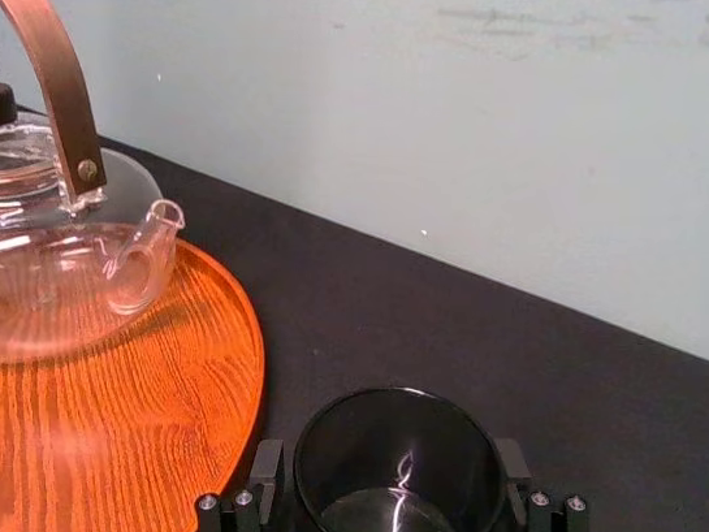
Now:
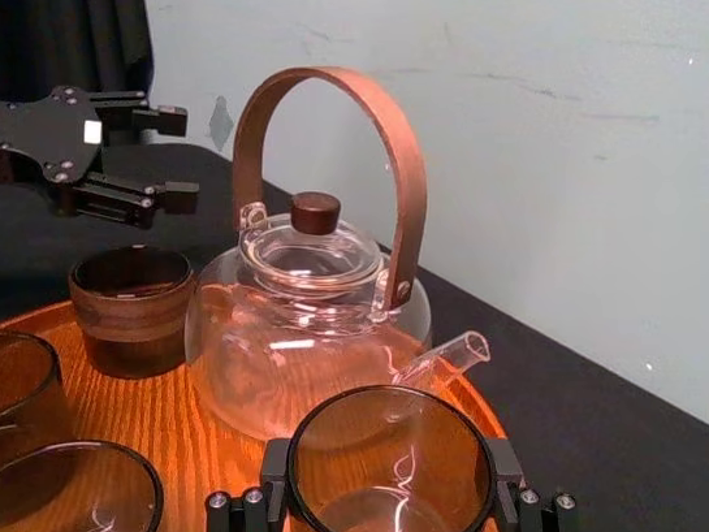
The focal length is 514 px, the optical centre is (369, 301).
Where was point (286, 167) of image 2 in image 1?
hidden
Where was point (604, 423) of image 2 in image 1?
[374, 288]
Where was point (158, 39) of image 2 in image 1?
out of view
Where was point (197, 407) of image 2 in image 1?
out of view
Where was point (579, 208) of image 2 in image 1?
[333, 84]
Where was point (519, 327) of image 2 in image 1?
[308, 218]
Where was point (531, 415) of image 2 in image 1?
[301, 293]
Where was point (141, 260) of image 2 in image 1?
out of view
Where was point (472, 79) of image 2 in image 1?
out of view
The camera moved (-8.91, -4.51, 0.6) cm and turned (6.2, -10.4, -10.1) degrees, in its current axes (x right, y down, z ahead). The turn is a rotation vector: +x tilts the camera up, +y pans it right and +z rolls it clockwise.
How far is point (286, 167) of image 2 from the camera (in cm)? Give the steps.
In image 1: hidden, so can't triangulate
Depth: about 64.4 cm
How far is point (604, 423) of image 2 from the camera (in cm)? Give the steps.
In image 1: (374, 288)
Lens distortion: small
Corrected for the turn = (374, 288) rotated by (-6.2, 10.4, 10.1) degrees = (466, 353)
Disparity in x = 466 - 604 = -138 px
Pixels from centre = 466 - 369 = 97 px
Depth = (focal length * move right - pixels from centre * move ahead) / disparity = (514 * (-8.91) - 97 * 0.6) / (-138) = (-4579.74 - 58.2) / (-138) = -4637.94 / (-138) = 33.6 cm
